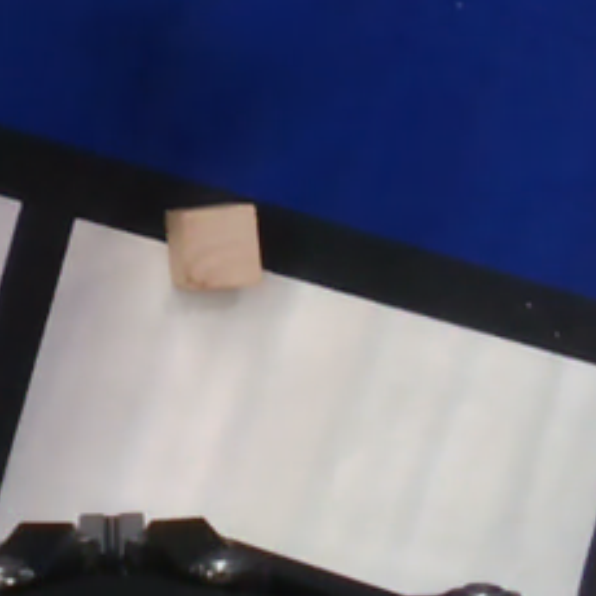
The span of the tiny tan block at x=216, y=231 from edge to edge is 3.4 cm.
